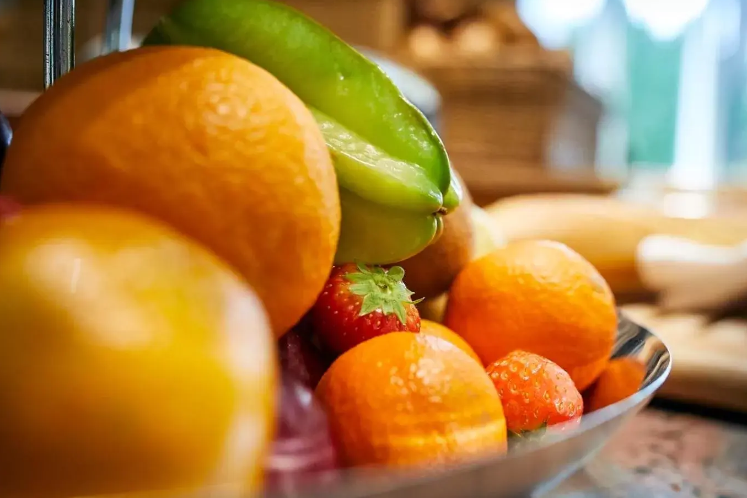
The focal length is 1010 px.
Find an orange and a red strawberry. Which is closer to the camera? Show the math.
Orange: pixel (192, 163), depth ≈ 24.3 cm
Red strawberry: pixel (363, 306), depth ≈ 31.0 cm
Compare the depths: 24.3 < 31.0
Closer to the camera: orange
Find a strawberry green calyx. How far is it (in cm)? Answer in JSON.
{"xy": [381, 290], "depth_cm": 31.8}
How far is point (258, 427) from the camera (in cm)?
21.7
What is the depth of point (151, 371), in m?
0.207
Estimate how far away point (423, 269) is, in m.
0.362
